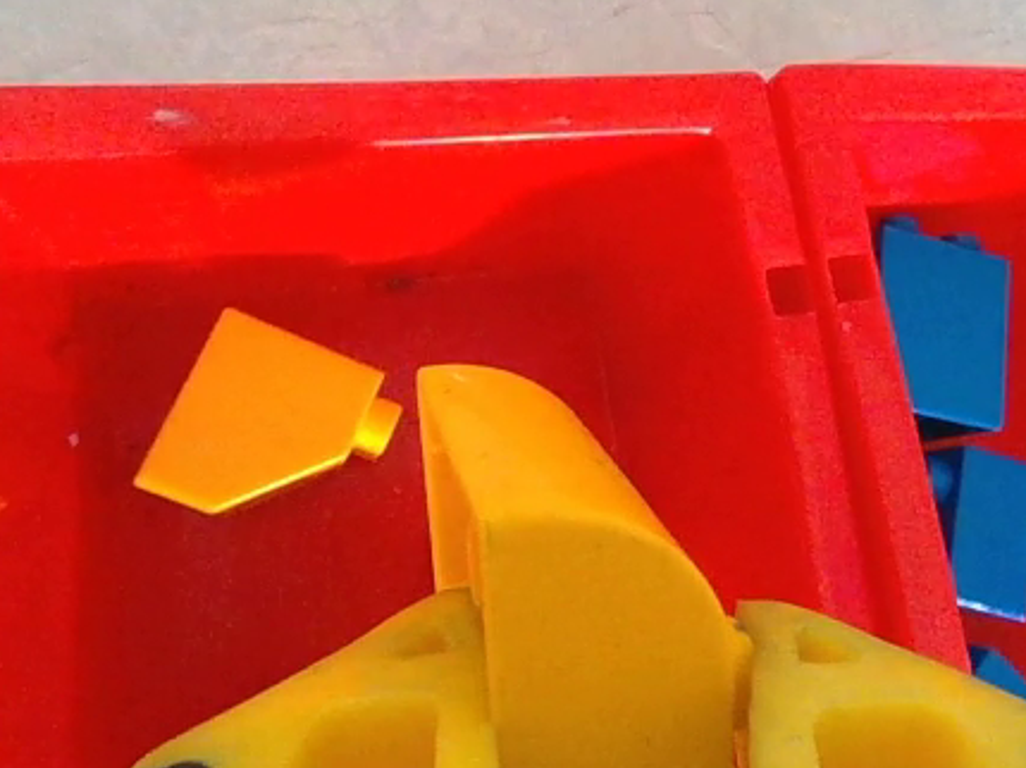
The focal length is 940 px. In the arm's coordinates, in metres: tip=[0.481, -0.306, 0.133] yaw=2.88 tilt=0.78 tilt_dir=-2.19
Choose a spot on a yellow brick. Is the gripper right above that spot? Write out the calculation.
Yellow brick: pixel (564, 566)
Spot straight below the gripper: (460, 610)
Gap right in the picture ~ -0.013 m (measured parallel to the ground, though from here the point appears right of the landing spot)
Gap up in the picture ~ 0.009 m
Picture right, in the arm's axes = (cos(yaw), sin(yaw)) = (cos(2.88), sin(2.88)) = (-0.966, 0.259)
Picture up, in the arm's axes = (-sin(yaw), cos(yaw)) = (-0.259, -0.966)
Move = gap right * picture right + gap up * picture up = -0.013 * (-0.966, 0.259) + 0.009 * (-0.259, -0.966) = (0.010, -0.012) m
Target = tip + move = (0.481, -0.306) + (0.010, -0.012) = (0.491, -0.318) m
Length of the move = sqrt(0.010**2 + (-0.012)**2) = 0.016 m
Lined up (within 0.02 m)? 0.016 < 0.02, so yes
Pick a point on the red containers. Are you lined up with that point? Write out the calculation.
Red containers: pixel (776, 137)
Spot straight below the gripper: (460, 610)
Gap right in the picture ~ 0.034 m
Gap up in the picture ~ 0.072 m
Picture right, in the arm's axes = (cos(yaw), sin(yaw)) = (cos(2.88), sin(2.88)) = (-0.966, 0.259)
Picture up, in the arm's axes = (-sin(yaw), cos(yaw)) = (-0.259, -0.966)
Move = gap right * picture right + gap up * picture up = 0.034 * (-0.966, 0.259) + 0.072 * (-0.259, -0.966) = (-0.051, -0.061) m
Target = tip + move = (0.481, -0.306) + (-0.051, -0.061) = (0.430, -0.367) m
Length of the move = sqrt((-0.051)**2 + (-0.061)**2) = 0.080 m
Lined up (within 0.02 m)? 0.080 >= 0.02, so no
